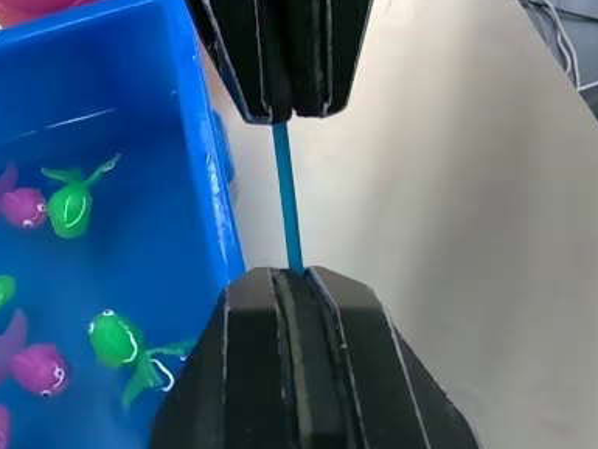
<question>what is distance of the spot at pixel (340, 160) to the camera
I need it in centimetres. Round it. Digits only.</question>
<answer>26</answer>
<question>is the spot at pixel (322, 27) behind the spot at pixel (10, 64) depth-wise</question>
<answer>no</answer>
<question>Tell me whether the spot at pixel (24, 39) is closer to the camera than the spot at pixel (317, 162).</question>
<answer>yes</answer>
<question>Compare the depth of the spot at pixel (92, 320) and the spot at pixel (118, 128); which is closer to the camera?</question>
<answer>spot at pixel (92, 320)</answer>
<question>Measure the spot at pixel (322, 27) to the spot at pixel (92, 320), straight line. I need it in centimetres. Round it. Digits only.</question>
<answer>16</answer>
